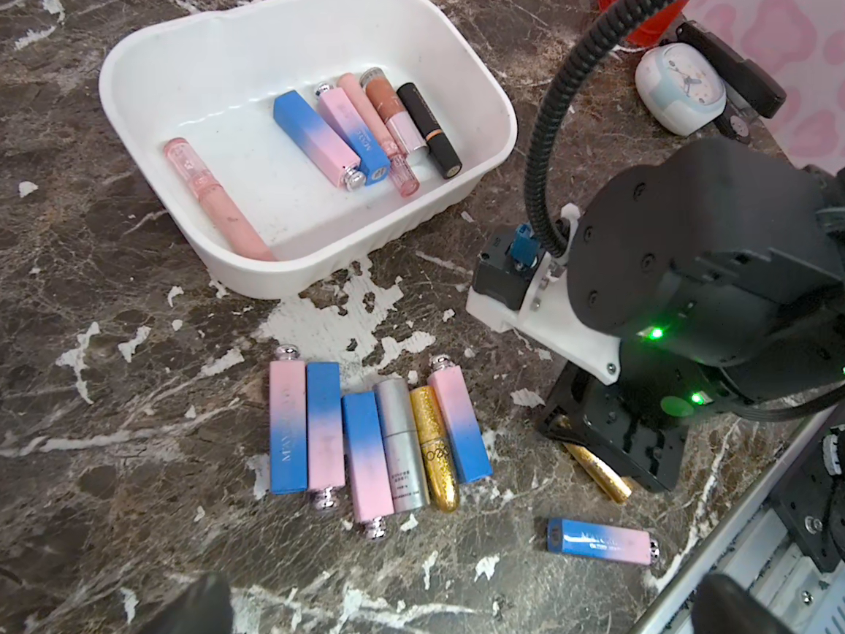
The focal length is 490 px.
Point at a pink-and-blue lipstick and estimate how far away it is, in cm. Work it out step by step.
Pixel: (602, 541)
Endpoints: (546, 533), (651, 550)
Span in the image = √((651 - 546)² + (550 - 533)²) = 106 px
Real span ≈ 7.4 cm
Depth = focal length × real span / span in the image = 490 × 7.4 / 106 = 34.2 cm
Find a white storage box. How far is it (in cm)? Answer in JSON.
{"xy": [202, 35], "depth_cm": 30.3}
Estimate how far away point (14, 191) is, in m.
0.29
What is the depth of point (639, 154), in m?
0.51
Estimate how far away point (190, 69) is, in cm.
31.4
